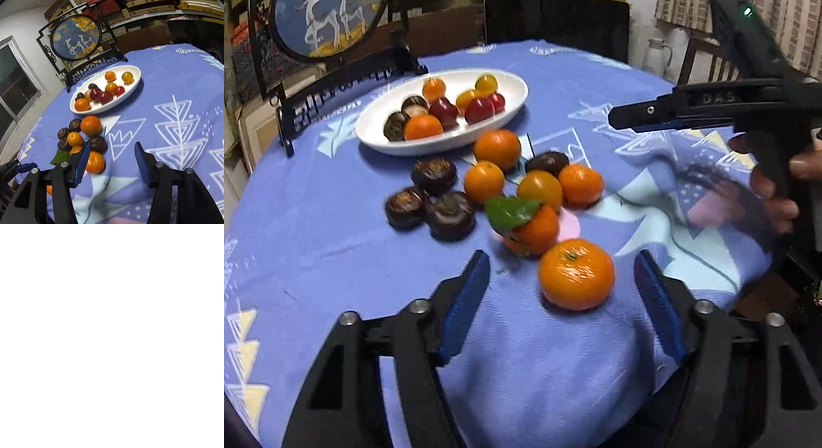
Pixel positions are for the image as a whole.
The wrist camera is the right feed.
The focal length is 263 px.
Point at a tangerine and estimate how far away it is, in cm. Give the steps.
Location: (575, 273)
Edges: (537, 275), (614, 275)
Size in pixels = 614 − 537 = 77 px
Physical size ≈ 4.3 cm
Depth = focal length × physical size / size in pixels = 263 × 4.3 / 77 = 14.7 cm
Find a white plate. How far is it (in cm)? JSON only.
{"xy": [444, 143], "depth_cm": 25.3}
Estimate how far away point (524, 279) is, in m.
0.17
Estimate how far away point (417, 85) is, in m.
0.39
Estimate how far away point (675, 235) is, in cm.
19.7
